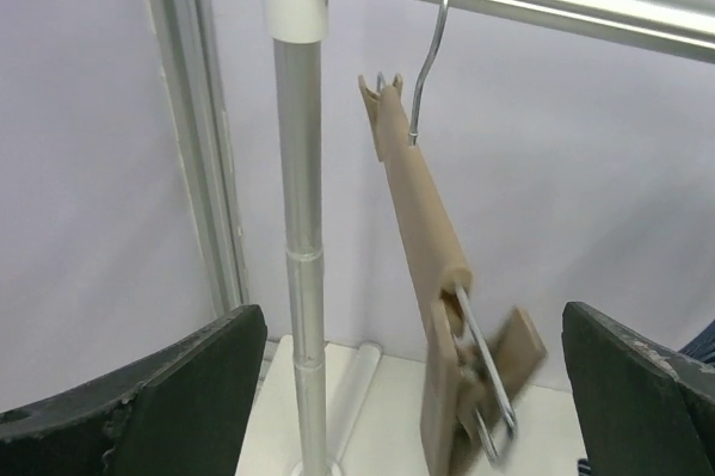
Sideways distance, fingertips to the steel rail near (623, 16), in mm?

Right: 77 millimeters.

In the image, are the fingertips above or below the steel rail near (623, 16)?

Below.

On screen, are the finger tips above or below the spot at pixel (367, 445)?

Above.

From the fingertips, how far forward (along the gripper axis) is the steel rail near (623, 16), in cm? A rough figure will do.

Approx. 10 centimeters.

